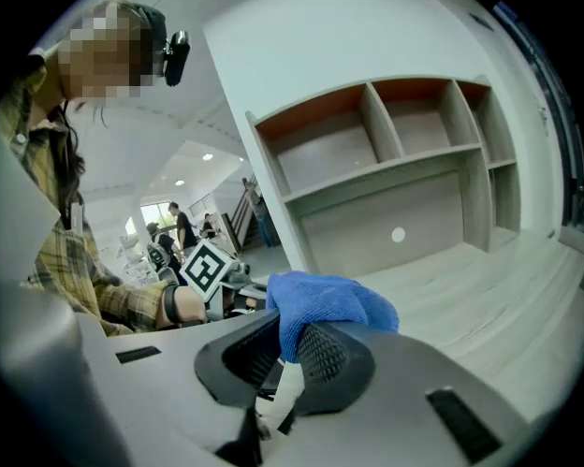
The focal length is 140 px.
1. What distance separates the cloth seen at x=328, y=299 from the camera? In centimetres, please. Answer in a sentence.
The camera sees the cloth seen at x=328, y=299 at a depth of 8.6 cm.
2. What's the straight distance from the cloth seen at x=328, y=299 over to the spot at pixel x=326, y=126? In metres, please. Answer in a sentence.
The Euclidean distance from the cloth seen at x=328, y=299 to the spot at pixel x=326, y=126 measures 0.489 m.
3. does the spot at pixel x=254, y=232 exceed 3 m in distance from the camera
yes
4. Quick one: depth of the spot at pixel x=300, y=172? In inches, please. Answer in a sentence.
From where the picture was taken, the spot at pixel x=300, y=172 is about 17.3 in away.
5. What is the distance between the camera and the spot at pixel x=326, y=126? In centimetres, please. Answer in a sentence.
Seen from the camera, the spot at pixel x=326, y=126 lies at a depth of 38.1 cm.
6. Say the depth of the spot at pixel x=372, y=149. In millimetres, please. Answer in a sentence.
The range from the camera to the spot at pixel x=372, y=149 is 372 mm.
